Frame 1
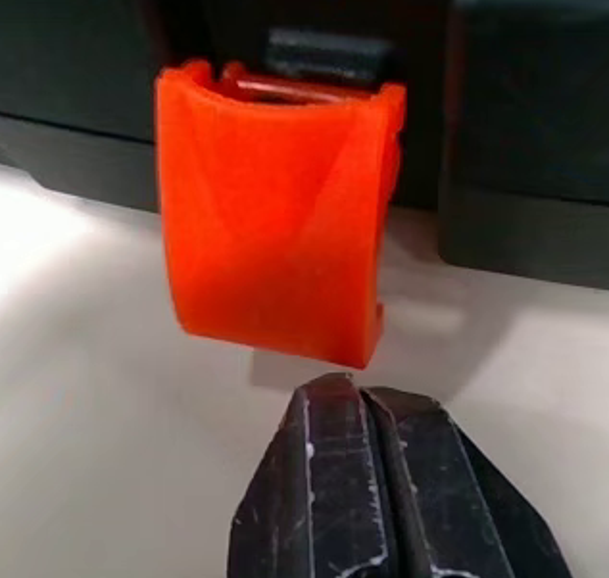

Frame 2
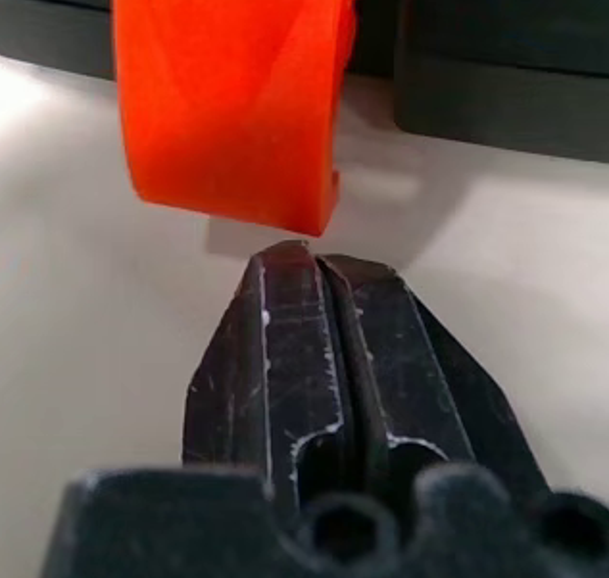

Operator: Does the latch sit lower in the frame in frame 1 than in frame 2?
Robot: yes
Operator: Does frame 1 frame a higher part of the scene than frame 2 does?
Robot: yes
